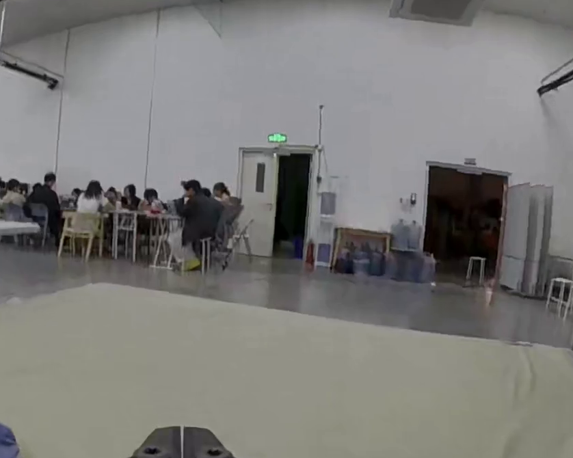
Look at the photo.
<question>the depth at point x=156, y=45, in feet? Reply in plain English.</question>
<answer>In camera coordinates, point x=156, y=45 has a depth of 24.4 ft.</answer>
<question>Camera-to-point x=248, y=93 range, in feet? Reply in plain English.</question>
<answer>From the viewpoint of this photo, point x=248, y=93 is 23.9 ft away.</answer>
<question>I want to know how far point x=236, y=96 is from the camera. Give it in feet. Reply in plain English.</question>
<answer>The camera's distance to point x=236, y=96 comes out to 23.9 ft.</answer>
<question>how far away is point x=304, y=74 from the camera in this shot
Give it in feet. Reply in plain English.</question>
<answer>The camera is separated from point x=304, y=74 by 23.4 ft.</answer>
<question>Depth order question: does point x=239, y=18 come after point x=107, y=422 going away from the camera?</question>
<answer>Yes</answer>
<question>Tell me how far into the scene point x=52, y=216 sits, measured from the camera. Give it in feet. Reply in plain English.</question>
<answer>The camera sees point x=52, y=216 at a depth of 17.1 ft.</answer>
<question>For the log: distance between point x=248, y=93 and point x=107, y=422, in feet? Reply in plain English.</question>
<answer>The segment joining point x=248, y=93 and point x=107, y=422 has a length of 24.2 ft.</answer>
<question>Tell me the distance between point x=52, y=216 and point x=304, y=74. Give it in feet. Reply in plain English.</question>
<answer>The distance of point x=52, y=216 from point x=304, y=74 is about 17.1 ft.</answer>
